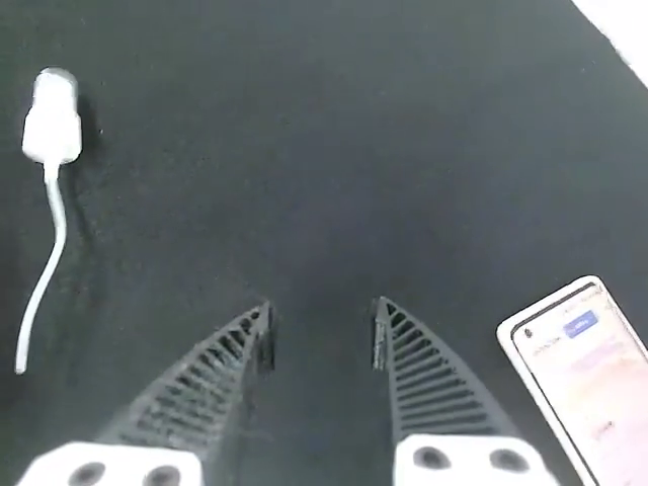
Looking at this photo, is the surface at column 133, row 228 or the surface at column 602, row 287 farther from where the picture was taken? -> The surface at column 602, row 287.
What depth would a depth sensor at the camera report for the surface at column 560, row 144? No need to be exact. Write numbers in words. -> Twenty-eight centimetres.
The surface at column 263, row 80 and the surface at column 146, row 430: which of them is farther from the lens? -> The surface at column 263, row 80.
